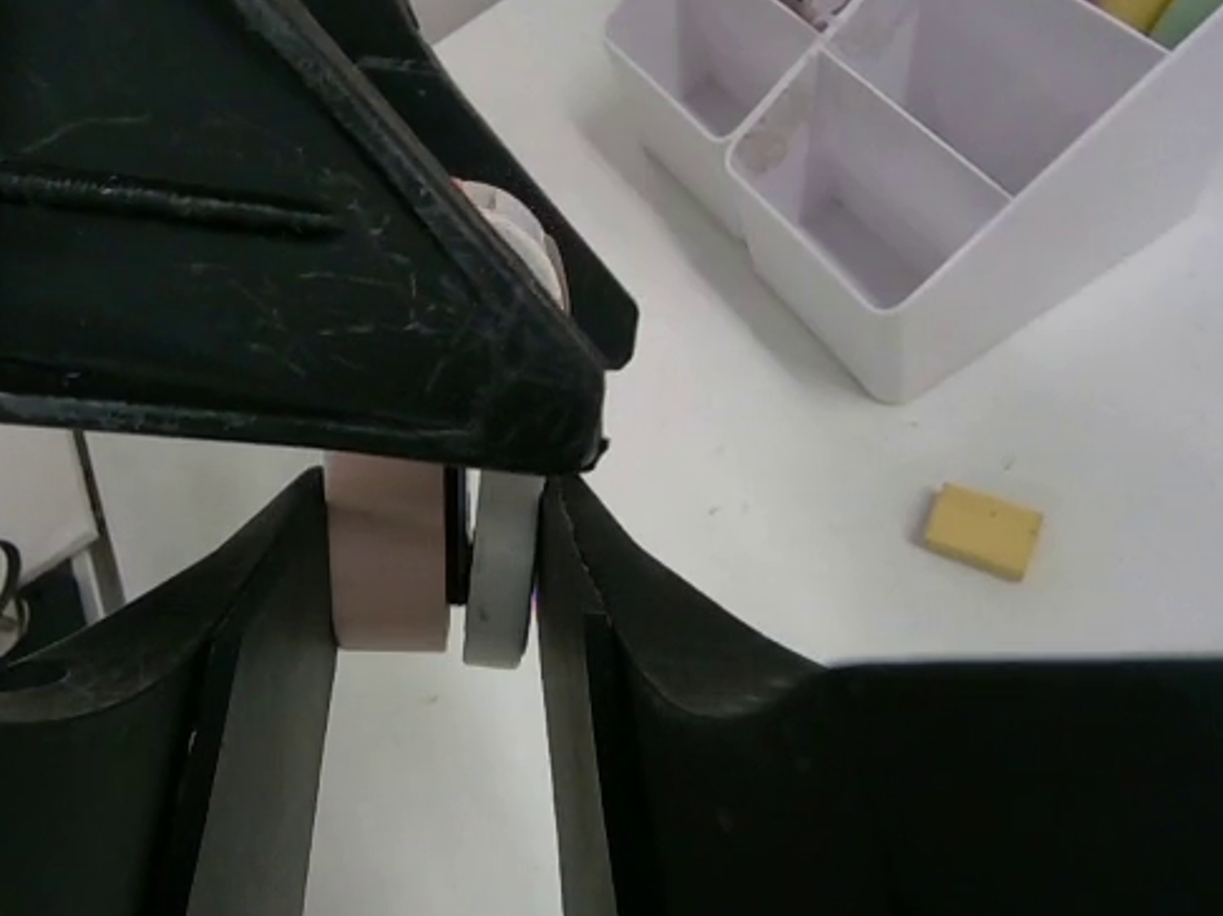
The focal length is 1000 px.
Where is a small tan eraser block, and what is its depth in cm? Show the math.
Pixel: (982, 532)
Endpoints: (970, 566), (995, 497)
Size in the image = sqrt((995 - 970)**2 + (566 - 497)**2) = 73 px
True size ~ 2.5 cm
Depth = focal length * true size / size in the image = 1000 * 2.5 / 73 = 34.2 cm
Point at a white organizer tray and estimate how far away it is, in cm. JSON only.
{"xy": [927, 167], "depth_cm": 32.7}
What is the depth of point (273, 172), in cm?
10.4
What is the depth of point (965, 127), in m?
0.380
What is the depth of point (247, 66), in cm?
10.3
